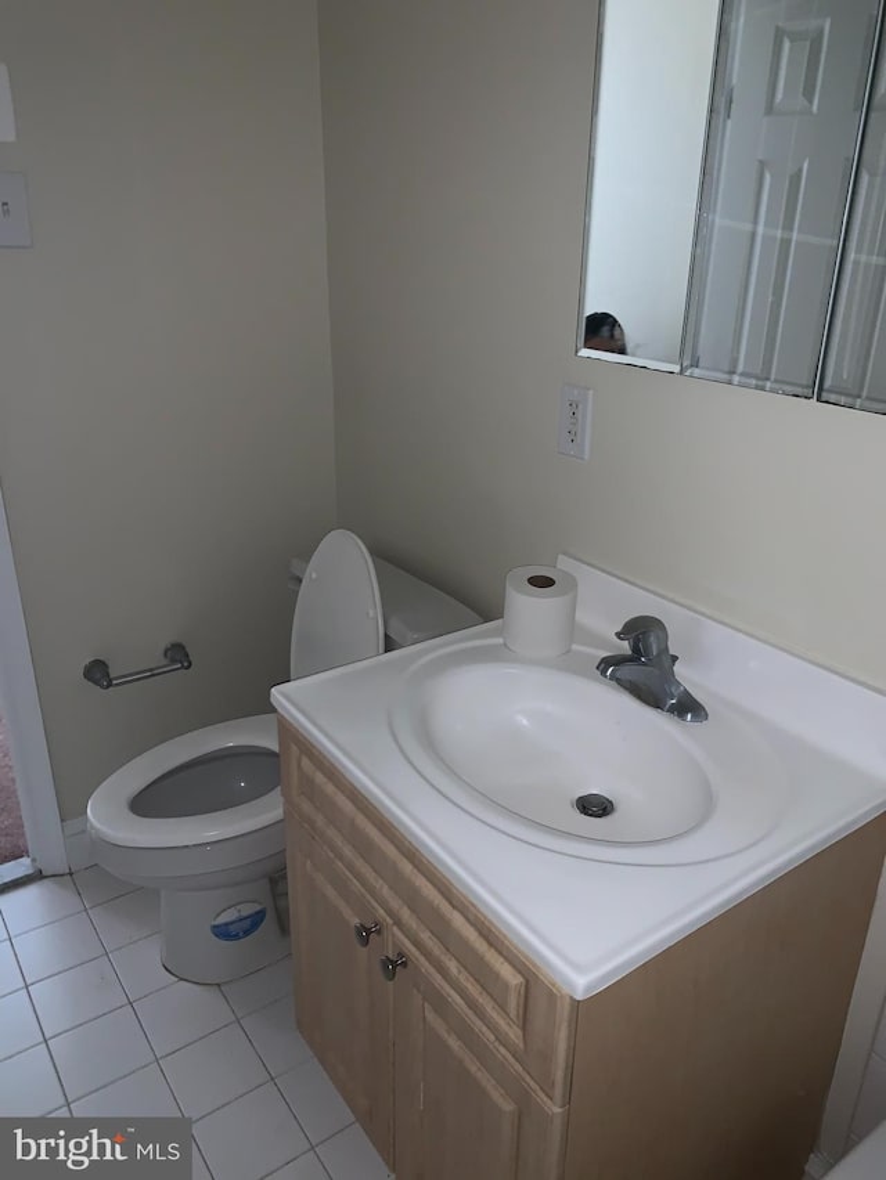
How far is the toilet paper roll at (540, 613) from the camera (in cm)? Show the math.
Opposite edges: (541, 566), (541, 660)
Physical size ≈ 14.4 cm
Size in the image = 660 − 566 = 94 px
Focal length ≈ 960 px
Depth = focal length × physical size / size in the image = 960 × 14.4 / 94 = 147.1 cm
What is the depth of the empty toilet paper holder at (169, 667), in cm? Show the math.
Opposite edges: (83, 678), (190, 656)
Physical size ≈ 24.3 cm
Size in the image = √((190 − 83)² + (678 − 656)²) = 109 px
Depth = focal length × physical size / size in the image = 960 × 24.3 / 109 = 214.0 cm
